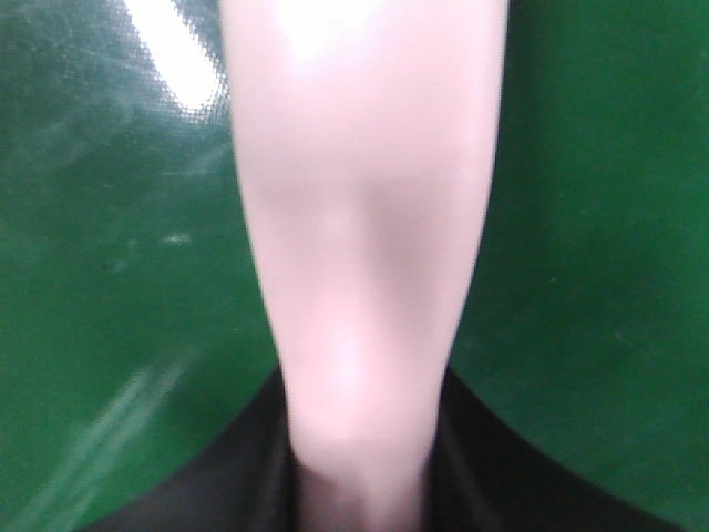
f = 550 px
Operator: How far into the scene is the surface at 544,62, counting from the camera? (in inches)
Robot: 5.3 inches
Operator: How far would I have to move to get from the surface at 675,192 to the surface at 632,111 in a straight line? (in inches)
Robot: 1.0 inches
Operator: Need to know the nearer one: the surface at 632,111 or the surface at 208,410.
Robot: the surface at 632,111
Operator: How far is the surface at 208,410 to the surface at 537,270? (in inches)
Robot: 4.1 inches
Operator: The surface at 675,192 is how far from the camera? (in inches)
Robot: 5.7 inches
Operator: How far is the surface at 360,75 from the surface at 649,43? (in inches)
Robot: 3.9 inches
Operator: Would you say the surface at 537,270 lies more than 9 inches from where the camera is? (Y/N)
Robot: N
